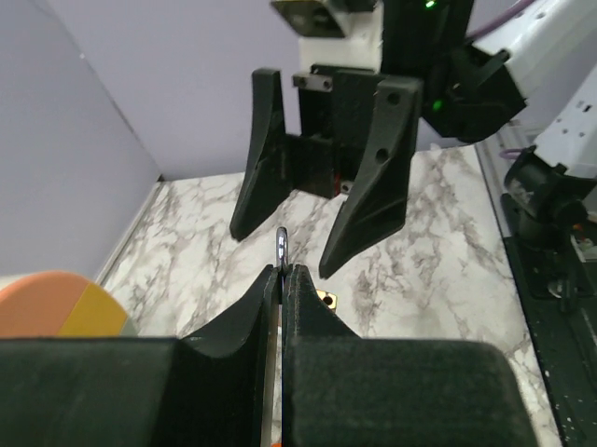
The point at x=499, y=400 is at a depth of 3.1cm.
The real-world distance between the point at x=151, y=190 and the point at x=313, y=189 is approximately 71.7cm.
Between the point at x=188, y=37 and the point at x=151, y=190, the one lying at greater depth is the point at x=151, y=190.
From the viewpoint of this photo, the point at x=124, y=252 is 75.5cm away.
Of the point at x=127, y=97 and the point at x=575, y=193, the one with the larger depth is the point at x=127, y=97.
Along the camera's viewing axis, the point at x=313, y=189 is 30.0cm out.
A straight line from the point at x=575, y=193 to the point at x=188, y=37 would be 67.8cm long.
